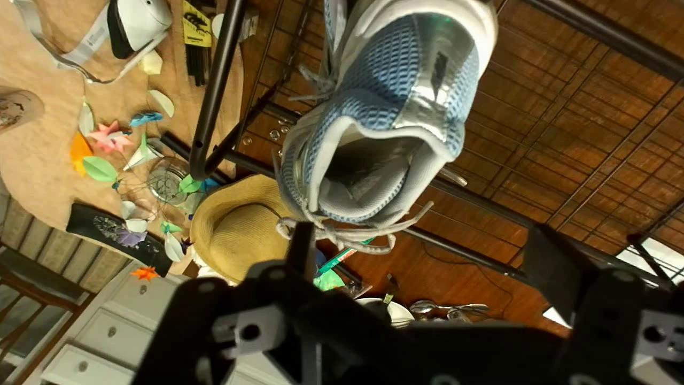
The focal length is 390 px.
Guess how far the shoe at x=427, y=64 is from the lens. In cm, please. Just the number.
18.5
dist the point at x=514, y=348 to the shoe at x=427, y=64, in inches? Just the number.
5.4
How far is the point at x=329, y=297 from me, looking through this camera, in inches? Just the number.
3.8
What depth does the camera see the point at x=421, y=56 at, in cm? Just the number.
18.8
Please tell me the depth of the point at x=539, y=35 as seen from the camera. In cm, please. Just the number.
64.7
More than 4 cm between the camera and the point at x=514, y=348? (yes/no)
yes
